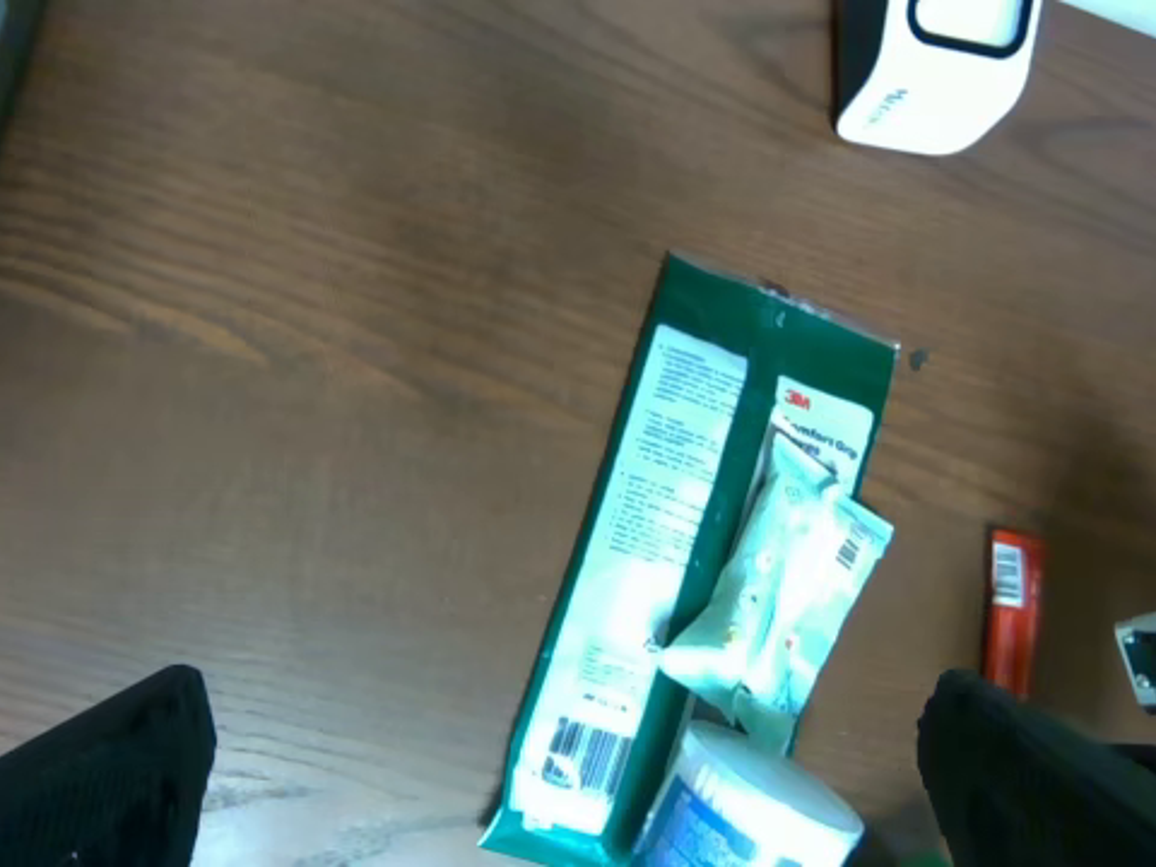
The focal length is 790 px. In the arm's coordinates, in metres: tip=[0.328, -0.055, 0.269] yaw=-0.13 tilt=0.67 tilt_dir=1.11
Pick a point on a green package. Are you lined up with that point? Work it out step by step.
Green package: pixel (750, 352)
Going straight down, the gripper lands at: (406, 605)
Offset right in the picture ≈ 0.170 m
Offset up in the picture ≈ 0.129 m
Picture right, in the arm's axes = (cos(yaw), sin(yaw)) = (cos(-0.13), sin(-0.13)) = (0.992, -0.130)
Picture up, in the arm's axes = (-sin(yaw), cos(yaw)) = (0.130, 0.992)
Move = offset right × picture right + offset up × picture up = 0.170 × (0.992, -0.130) + 0.129 × (0.130, 0.992) = (0.185, 0.106) m
Goal = tip + move = (0.328, -0.055) + (0.185, 0.106) = (0.513, 0.051) m
Length of the move = √(0.185² + 0.106²) = 0.213 m
Lined up (within 0.02 m)? 0.213 ≥ 0.02, so no
